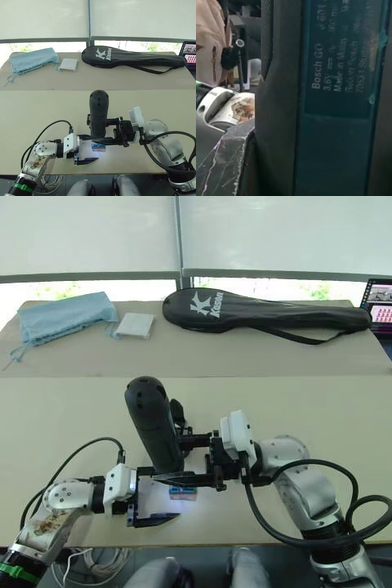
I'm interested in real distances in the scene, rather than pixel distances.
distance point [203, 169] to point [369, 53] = 4cm.
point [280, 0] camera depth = 6cm.
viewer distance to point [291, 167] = 7cm.
